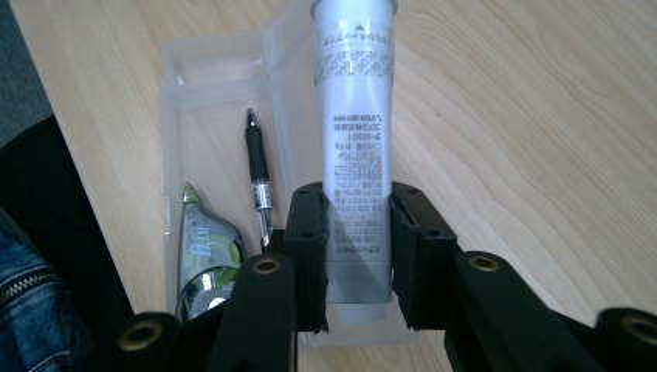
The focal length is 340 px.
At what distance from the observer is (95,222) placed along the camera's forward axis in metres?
0.272

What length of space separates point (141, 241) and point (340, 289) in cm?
16.6

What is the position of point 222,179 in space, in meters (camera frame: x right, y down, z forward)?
(-0.069, -0.005, 0.222)

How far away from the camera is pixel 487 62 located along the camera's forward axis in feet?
0.844

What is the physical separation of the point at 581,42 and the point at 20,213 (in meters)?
0.471

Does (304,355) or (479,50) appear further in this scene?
(479,50)

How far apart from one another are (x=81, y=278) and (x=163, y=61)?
176 mm

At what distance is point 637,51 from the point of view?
264 millimetres

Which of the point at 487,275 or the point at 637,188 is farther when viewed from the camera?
the point at 637,188

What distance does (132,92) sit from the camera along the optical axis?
241 millimetres

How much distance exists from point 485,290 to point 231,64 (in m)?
0.241

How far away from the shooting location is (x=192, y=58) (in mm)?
251

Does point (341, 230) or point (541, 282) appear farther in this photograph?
point (541, 282)

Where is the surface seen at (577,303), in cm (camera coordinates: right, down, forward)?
(15.1, 7.0, 20.2)

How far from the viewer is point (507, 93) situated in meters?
0.249

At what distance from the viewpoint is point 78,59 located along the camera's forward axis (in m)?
0.249

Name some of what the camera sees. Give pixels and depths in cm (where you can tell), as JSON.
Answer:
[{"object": "correction tape dispenser", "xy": [208, 259], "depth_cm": 19.0}, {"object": "black pen", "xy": [257, 175], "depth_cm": 21.4}, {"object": "silver-grey tube", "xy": [355, 146]}]

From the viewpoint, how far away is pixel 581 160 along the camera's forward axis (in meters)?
0.232
